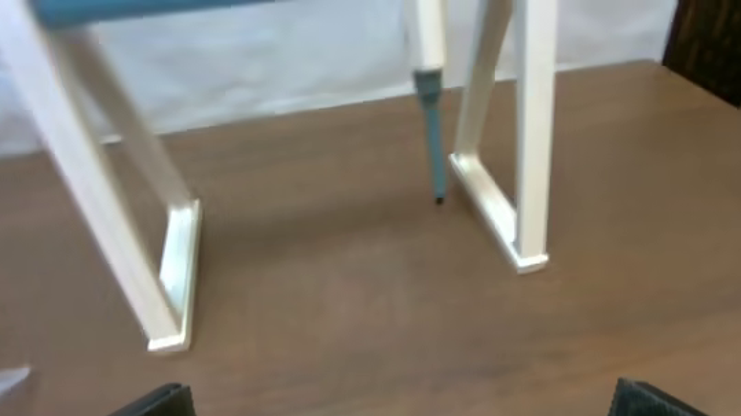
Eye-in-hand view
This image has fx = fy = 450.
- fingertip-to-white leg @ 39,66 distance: 10 inches
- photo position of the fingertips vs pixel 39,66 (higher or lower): lower
